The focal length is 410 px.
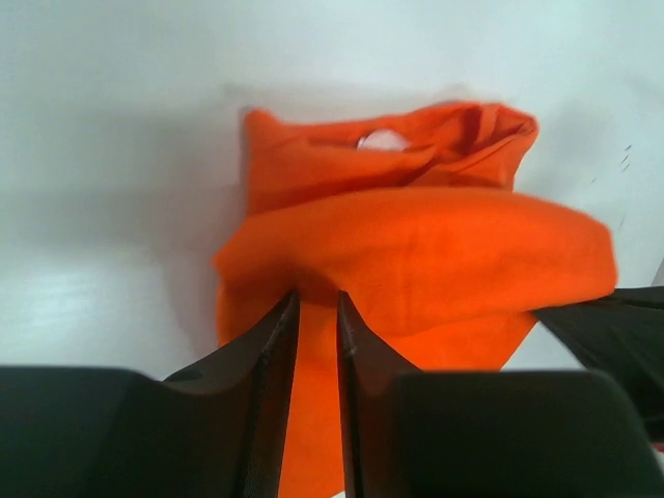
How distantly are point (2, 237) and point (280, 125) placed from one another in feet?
0.320

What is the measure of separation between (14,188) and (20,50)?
4.0cm

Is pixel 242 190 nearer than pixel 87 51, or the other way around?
pixel 87 51

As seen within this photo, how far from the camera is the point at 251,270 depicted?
0.150 metres

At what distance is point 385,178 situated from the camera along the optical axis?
187 millimetres

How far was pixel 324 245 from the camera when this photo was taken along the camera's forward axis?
0.148 metres

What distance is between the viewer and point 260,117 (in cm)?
15.1

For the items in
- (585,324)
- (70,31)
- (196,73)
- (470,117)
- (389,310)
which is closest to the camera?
(70,31)

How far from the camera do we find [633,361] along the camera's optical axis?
0.198 m

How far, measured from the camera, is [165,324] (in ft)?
0.555

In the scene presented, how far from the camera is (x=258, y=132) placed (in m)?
0.151

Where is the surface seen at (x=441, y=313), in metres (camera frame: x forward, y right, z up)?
(0.174, 0.047, -0.026)

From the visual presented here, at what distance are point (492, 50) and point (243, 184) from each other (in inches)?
6.39

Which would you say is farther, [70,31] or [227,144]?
[227,144]

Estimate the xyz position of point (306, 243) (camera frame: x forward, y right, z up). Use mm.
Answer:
(148, -9, 3)

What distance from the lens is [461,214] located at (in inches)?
6.50

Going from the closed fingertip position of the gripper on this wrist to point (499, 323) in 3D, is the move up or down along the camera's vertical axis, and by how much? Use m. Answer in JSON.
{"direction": "down", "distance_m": 0.023}

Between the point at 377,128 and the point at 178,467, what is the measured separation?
6.83 inches

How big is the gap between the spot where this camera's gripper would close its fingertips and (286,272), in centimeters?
1.4

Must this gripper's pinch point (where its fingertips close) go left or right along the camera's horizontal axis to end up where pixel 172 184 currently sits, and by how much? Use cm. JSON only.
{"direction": "left", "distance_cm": 5.3}

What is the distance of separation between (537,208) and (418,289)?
70mm

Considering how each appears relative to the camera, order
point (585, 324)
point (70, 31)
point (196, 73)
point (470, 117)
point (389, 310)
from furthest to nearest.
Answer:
1. point (470, 117)
2. point (585, 324)
3. point (389, 310)
4. point (196, 73)
5. point (70, 31)

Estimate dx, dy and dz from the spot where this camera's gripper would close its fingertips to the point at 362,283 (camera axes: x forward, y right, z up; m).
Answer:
(0.008, 0.018, 0.005)

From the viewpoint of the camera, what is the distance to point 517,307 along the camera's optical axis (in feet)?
0.612

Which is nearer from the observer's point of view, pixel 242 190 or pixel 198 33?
pixel 198 33

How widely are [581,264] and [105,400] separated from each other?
0.690ft

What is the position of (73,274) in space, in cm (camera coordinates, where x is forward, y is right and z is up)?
(14.2, -9.1, -0.8)
